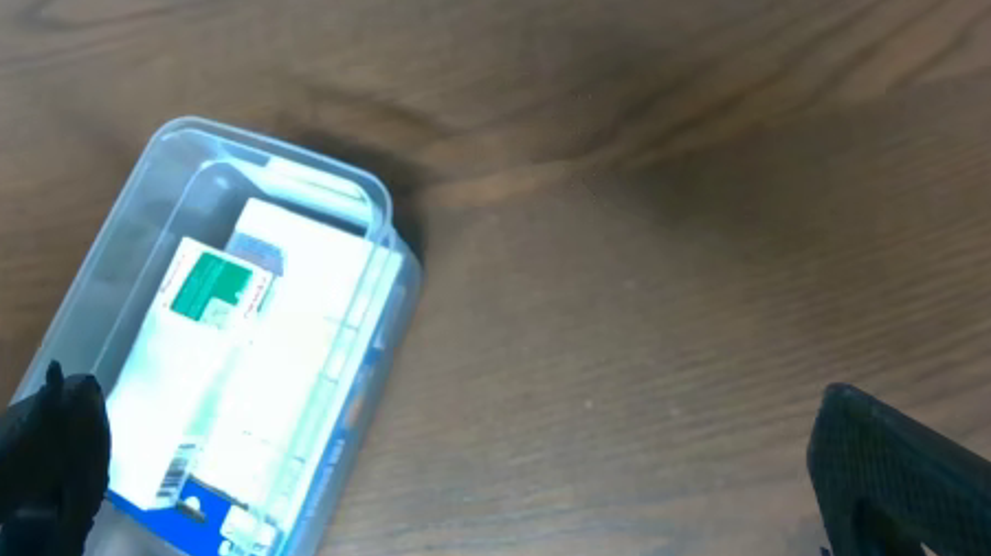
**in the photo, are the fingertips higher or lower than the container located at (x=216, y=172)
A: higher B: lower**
B: lower

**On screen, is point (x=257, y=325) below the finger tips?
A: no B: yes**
A: no

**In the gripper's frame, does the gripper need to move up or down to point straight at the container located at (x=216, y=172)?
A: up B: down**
B: down

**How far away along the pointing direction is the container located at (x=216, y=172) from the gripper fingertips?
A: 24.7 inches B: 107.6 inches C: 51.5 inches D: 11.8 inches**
D: 11.8 inches

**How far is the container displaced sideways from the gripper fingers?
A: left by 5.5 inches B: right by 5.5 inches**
A: left by 5.5 inches

